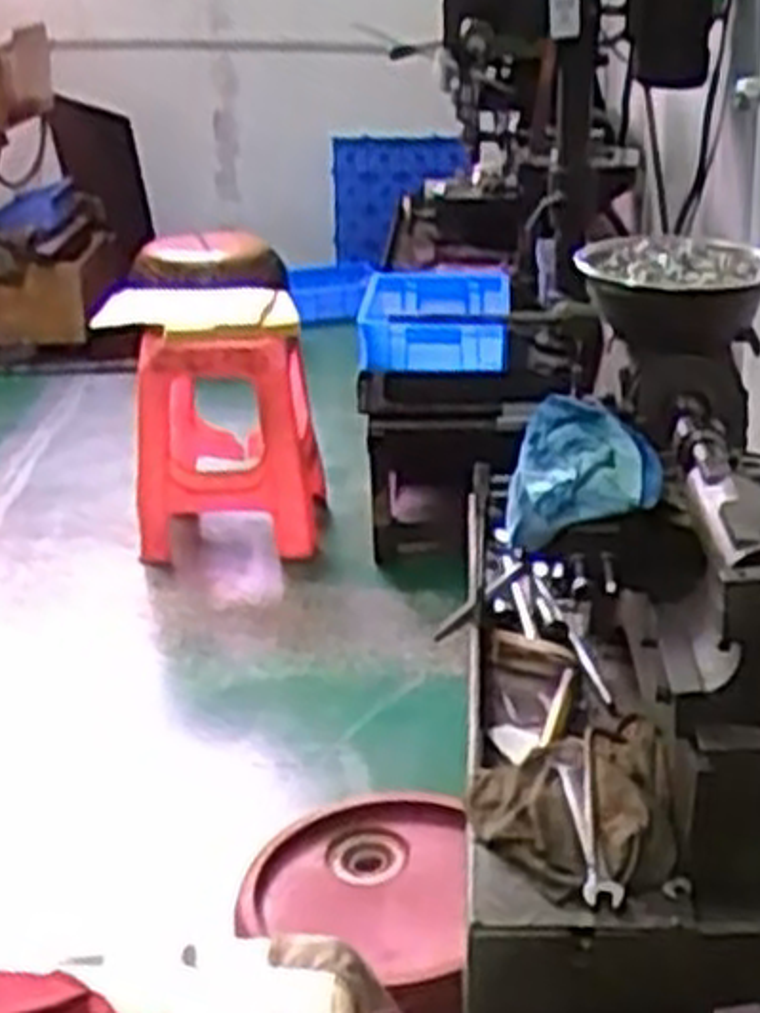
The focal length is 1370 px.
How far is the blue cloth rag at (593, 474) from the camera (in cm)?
105.6
